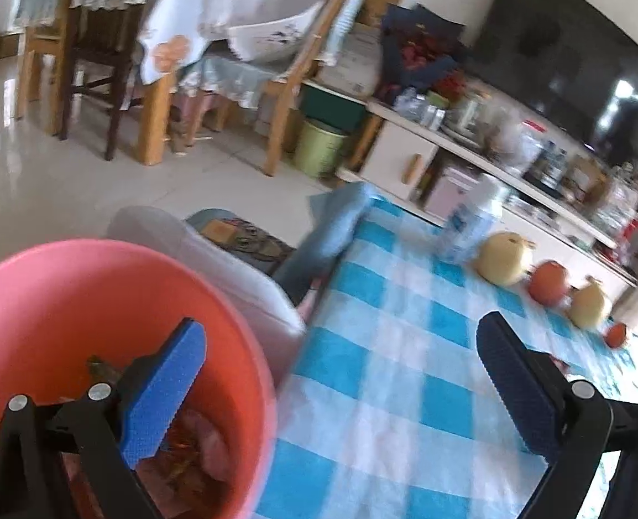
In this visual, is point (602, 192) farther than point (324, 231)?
Yes

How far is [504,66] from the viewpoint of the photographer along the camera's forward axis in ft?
4.068

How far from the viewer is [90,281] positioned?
208 mm

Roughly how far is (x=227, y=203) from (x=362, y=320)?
99.5 cm

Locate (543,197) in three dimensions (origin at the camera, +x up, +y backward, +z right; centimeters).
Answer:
(26.2, -130.0, 103.5)

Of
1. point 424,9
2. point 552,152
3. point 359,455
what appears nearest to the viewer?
point 359,455

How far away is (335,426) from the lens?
22.5 cm

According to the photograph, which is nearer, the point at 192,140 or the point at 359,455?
the point at 359,455

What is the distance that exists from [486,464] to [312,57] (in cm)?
136.3

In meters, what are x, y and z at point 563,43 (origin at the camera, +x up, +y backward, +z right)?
(1.013, -1.065, 1.176)

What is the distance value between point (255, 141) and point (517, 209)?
1.356 m

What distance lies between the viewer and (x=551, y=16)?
39.88 inches

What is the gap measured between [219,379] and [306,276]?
0.648ft

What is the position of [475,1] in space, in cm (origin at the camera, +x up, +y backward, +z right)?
(121.2, -114.0, 73.9)

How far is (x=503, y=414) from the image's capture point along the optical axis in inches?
10.76

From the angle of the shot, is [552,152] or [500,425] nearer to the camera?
[500,425]

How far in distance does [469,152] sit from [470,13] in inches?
28.49

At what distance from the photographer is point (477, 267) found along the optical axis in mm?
475

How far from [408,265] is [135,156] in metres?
1.258

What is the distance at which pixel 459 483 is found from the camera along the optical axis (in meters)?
0.206

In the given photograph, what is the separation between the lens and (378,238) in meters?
0.451

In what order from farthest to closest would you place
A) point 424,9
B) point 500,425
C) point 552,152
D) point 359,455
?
point 552,152 > point 424,9 > point 500,425 > point 359,455

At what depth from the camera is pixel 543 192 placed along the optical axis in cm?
131.6
